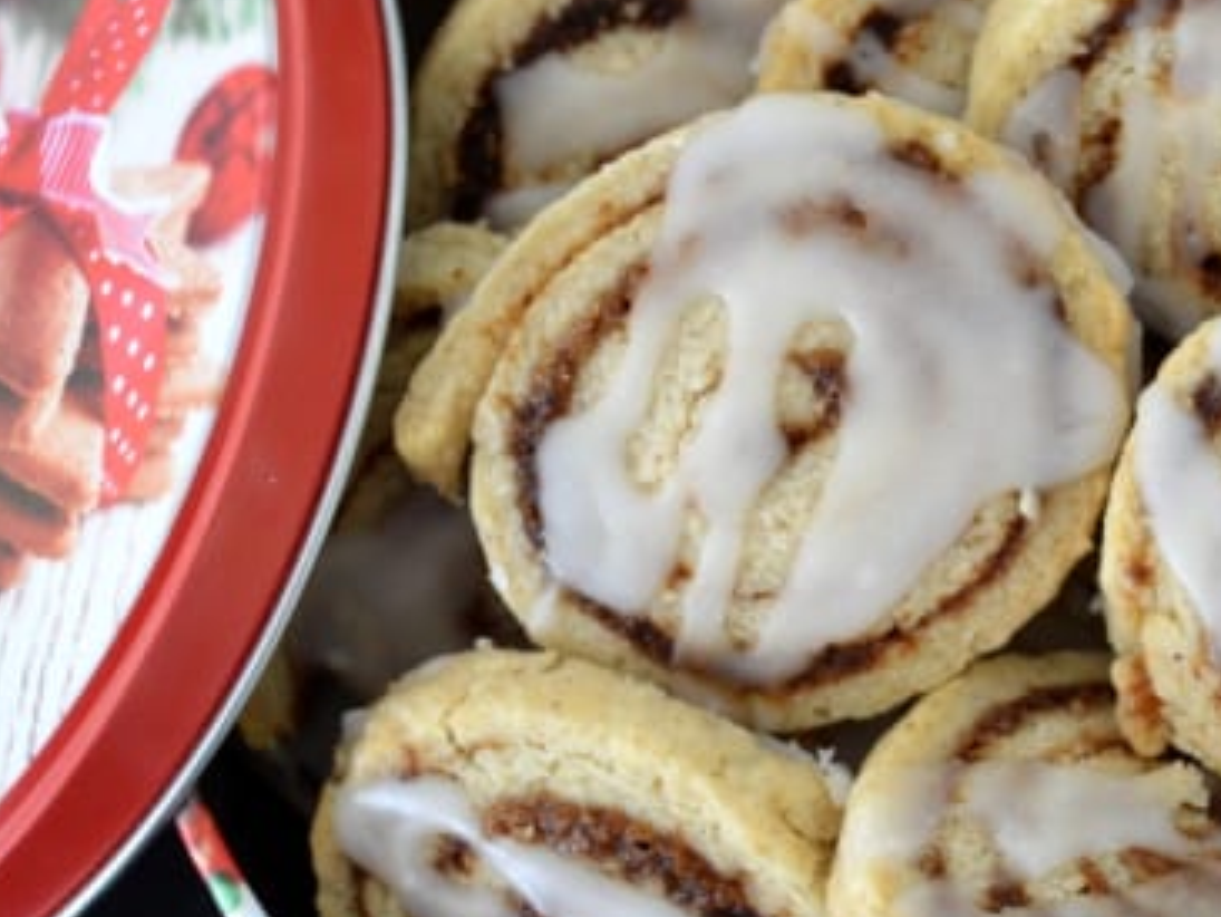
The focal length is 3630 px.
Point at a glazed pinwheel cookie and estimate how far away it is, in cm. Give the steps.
Location: (797, 409)
Opposite edges: (476, 523), (1118, 289)
Size in the image = sqrt((1118 - 476)^2 + (523 - 289)^2) = 683 px
Physical size ≈ 7.7 cm
Depth = focal length * physical size / size in the image = 3630 * 7.7 / 683 = 40.9 cm
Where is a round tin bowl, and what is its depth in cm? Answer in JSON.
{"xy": [275, 824], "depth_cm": 43.4}
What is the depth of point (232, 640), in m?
0.393
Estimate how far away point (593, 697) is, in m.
0.404
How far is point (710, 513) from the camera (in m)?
0.410
